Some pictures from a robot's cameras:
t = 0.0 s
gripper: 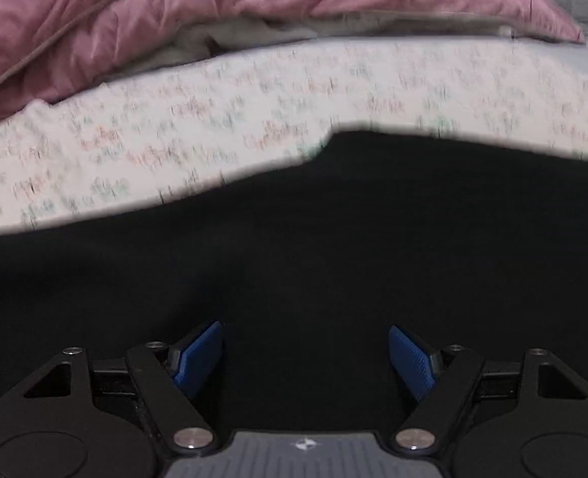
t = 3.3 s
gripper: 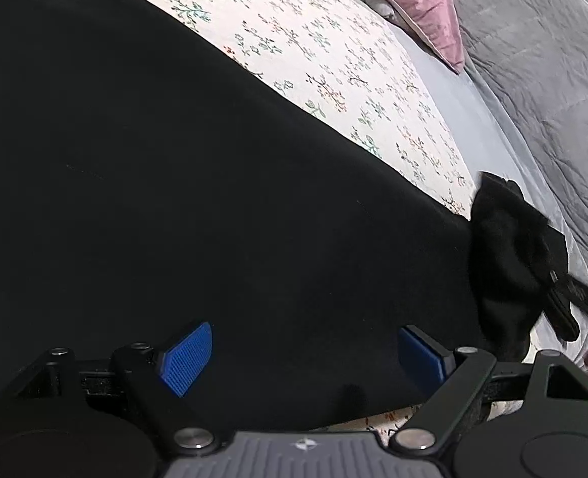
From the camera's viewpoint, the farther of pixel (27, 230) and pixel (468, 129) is pixel (468, 129).
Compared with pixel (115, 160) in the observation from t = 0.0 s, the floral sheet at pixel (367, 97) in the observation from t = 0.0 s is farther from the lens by 5 centimeters.
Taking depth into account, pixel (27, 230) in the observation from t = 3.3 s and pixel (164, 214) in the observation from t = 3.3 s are 6 centimeters apart.
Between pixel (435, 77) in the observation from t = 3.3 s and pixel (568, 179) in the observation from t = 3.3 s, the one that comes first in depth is pixel (435, 77) in the observation from t = 3.3 s.
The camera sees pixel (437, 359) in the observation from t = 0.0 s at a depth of 9 centimeters.
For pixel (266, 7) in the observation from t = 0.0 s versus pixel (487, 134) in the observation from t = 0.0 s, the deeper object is pixel (266, 7) in the observation from t = 0.0 s.
